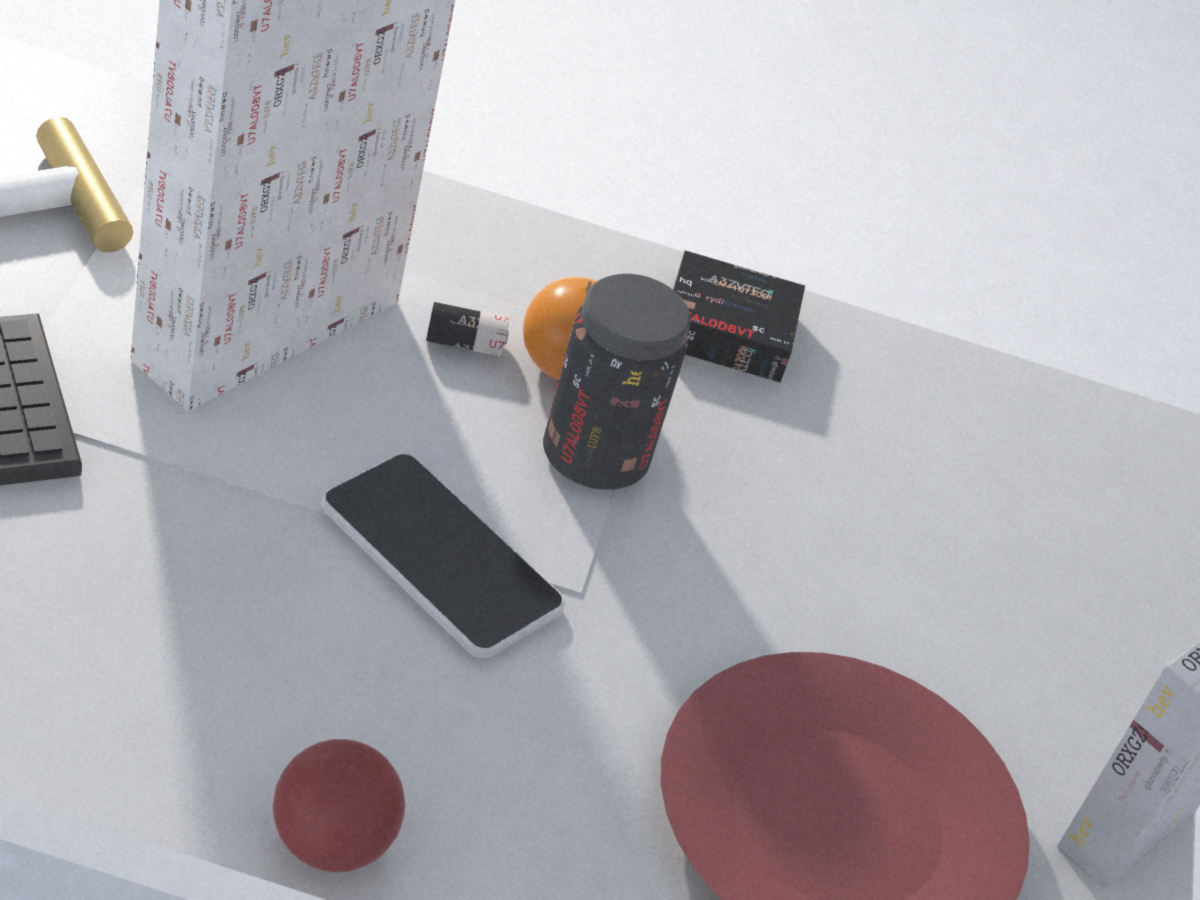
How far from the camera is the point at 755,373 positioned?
1467mm

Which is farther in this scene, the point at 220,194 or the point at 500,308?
the point at 500,308

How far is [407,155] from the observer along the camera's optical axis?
1343 millimetres

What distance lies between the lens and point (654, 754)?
4.022ft

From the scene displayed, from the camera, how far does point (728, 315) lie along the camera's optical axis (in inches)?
57.58

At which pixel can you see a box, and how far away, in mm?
[739,315], 1465 mm

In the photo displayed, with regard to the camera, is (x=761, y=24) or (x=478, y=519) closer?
(x=478, y=519)

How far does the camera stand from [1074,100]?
2.98 metres

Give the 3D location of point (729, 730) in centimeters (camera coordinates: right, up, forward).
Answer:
(7.3, -15.7, 123.6)

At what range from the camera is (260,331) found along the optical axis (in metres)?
1.34

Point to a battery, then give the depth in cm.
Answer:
(468,329), 140.7 cm

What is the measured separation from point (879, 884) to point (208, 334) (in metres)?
0.50

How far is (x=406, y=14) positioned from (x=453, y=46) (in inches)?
60.55

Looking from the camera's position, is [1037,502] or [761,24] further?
[761,24]

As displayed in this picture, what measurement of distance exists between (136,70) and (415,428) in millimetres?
1378

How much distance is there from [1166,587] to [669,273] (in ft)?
1.30

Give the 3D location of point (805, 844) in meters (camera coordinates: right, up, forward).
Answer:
(0.112, -0.214, 1.198)

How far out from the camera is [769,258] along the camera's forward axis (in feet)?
8.52

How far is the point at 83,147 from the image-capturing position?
1451 mm
